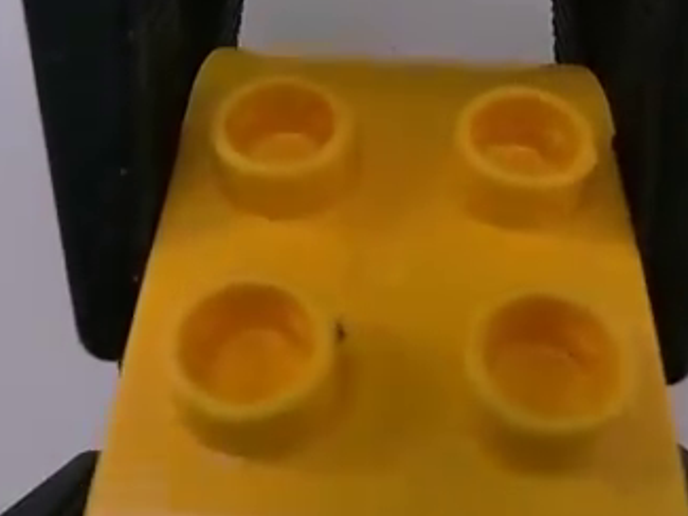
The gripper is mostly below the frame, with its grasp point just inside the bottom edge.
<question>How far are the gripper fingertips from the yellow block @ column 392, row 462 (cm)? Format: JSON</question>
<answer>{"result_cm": 3.7}</answer>
